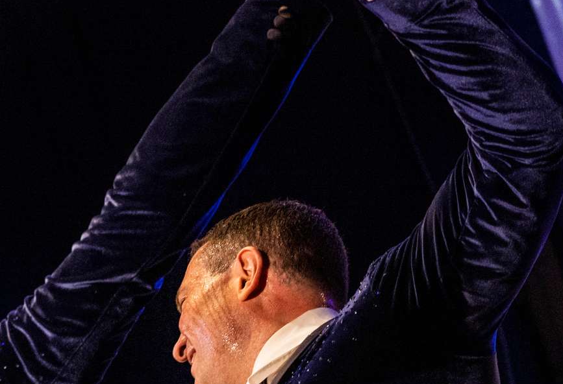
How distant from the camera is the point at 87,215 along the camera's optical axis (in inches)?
108

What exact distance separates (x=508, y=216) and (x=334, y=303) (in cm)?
46

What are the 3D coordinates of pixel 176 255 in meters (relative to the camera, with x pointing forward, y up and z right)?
(0.95, -0.07, -0.11)

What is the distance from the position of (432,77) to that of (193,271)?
640 millimetres

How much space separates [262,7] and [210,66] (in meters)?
0.09

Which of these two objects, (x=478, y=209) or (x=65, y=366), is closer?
(x=65, y=366)

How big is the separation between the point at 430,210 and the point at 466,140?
1929mm

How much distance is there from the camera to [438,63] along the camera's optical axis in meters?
1.14

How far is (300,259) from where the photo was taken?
155 centimetres

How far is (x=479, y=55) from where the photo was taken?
3.66 feet

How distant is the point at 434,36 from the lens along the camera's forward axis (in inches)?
44.3

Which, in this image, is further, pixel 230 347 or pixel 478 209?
pixel 230 347

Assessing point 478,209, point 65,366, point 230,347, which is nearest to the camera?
point 65,366

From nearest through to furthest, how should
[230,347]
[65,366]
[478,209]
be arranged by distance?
1. [65,366]
2. [478,209]
3. [230,347]

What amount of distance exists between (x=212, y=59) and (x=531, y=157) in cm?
45

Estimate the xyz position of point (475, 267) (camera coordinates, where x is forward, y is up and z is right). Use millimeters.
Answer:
(1215, -102, 261)

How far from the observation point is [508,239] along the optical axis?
1.18 metres

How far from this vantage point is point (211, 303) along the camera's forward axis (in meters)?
1.57

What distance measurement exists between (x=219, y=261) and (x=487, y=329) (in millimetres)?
533

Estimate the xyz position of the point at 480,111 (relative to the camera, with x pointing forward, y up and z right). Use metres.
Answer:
(1.14, 0.10, 0.25)

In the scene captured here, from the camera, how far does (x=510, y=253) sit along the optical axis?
46.7 inches

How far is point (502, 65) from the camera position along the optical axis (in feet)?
3.67
